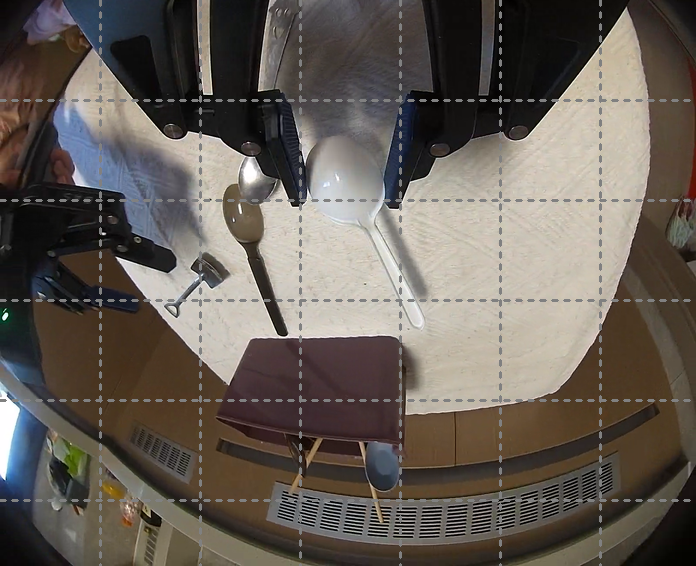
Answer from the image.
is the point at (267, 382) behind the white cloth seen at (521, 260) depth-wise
yes

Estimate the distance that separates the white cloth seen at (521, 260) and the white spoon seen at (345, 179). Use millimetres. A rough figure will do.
It's about 148 mm.

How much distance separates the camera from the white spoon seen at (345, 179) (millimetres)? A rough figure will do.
I'd say 110 mm.

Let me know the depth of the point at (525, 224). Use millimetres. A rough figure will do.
About 153 mm.

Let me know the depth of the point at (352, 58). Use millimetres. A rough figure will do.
Somewhere near 108 mm.

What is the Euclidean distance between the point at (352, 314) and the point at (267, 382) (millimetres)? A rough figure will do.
I get 110 mm.

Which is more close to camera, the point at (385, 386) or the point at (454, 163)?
Looks like the point at (454, 163).

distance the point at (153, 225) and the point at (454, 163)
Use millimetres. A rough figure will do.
About 256 mm, straight-line.

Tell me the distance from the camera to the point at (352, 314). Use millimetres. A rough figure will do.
Somewhere near 236 mm.

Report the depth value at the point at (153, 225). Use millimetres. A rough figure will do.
About 203 mm from the camera.

